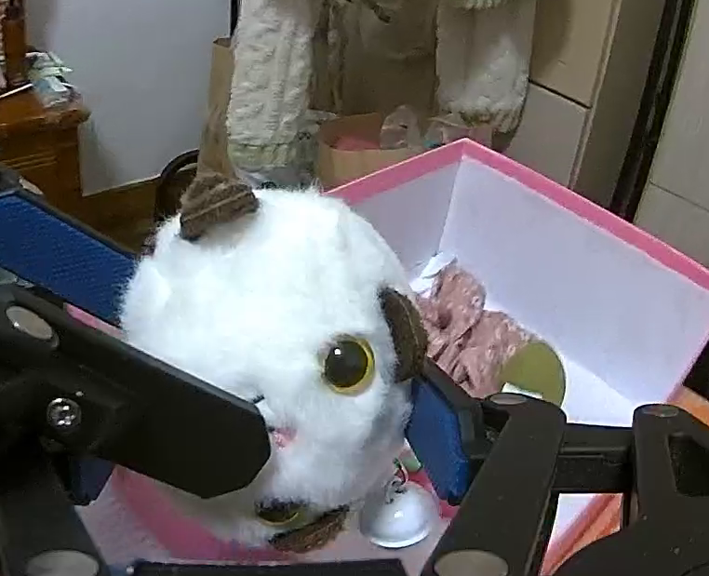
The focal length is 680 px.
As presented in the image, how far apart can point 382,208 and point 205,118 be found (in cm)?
132.6

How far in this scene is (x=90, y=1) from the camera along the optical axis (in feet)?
4.195

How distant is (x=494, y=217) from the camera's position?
1.483 feet

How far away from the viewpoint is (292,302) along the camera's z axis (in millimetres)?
118

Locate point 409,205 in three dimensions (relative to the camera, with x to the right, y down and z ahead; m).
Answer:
(0.035, -0.052, 0.434)

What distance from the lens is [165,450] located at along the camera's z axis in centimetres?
10.2

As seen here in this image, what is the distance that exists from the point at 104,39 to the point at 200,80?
278 mm

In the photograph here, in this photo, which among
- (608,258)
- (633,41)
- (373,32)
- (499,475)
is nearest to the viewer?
(499,475)

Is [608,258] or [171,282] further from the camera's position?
[608,258]

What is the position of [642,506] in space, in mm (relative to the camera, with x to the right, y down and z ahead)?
(32, 24, 69)

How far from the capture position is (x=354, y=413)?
125 millimetres

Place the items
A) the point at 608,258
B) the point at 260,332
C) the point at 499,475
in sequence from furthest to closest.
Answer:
1. the point at 608,258
2. the point at 260,332
3. the point at 499,475

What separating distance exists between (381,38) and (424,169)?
1065mm

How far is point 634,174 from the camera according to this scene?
1.072 meters

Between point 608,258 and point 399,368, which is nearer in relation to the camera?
point 399,368

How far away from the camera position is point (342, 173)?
1148mm

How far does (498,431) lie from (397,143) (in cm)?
118.2

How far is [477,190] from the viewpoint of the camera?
0.455 meters

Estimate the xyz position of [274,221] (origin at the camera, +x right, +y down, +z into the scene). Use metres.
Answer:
(-0.014, -0.012, 0.123)

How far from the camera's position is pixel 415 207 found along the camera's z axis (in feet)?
1.447

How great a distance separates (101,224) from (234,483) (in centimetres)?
159.5

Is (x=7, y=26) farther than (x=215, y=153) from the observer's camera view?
No

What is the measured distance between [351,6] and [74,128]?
2.241 feet
